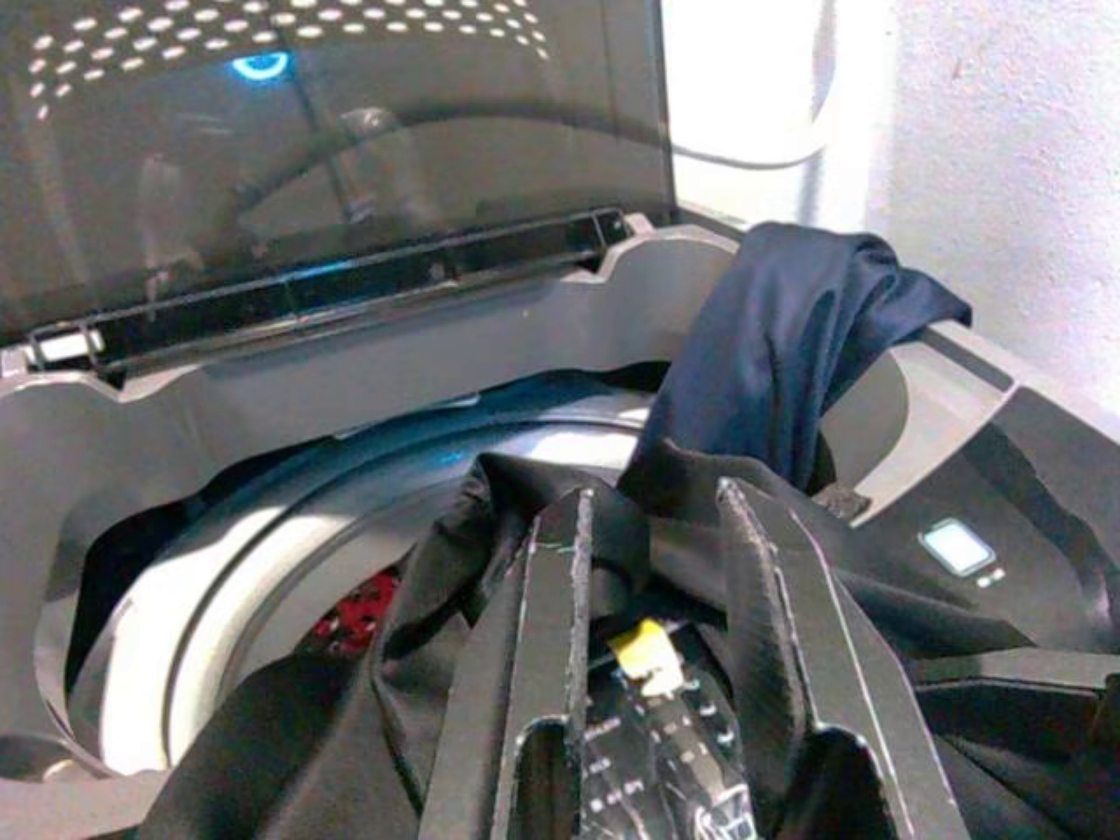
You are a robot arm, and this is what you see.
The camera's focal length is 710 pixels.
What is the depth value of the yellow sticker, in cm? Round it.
Roughly 21 centimetres from the viewpoint.

